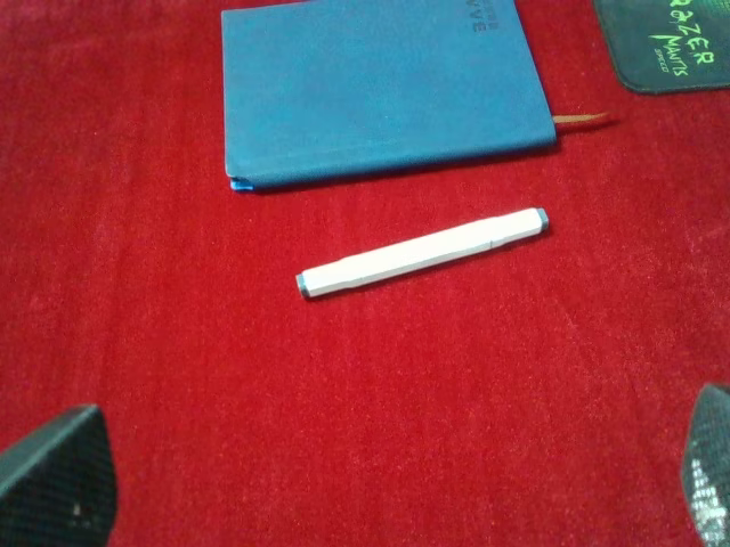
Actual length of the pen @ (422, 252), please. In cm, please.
It's about 15.2 cm long.
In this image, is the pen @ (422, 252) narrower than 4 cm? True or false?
True
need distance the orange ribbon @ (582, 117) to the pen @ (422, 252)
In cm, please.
Roughly 14.4 cm.
